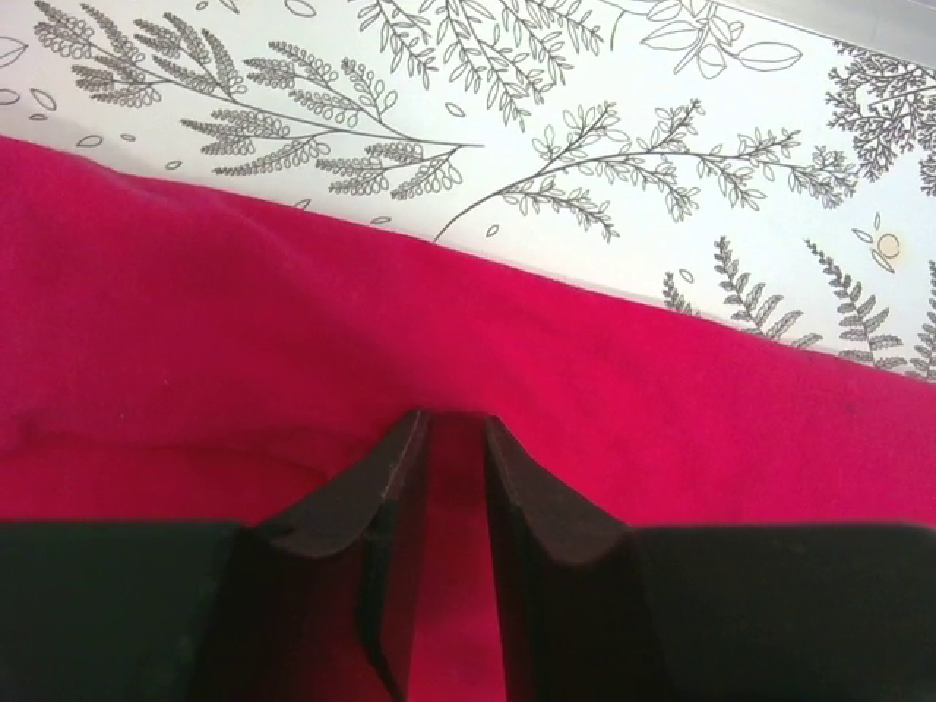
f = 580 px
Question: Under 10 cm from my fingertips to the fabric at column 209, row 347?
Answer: yep

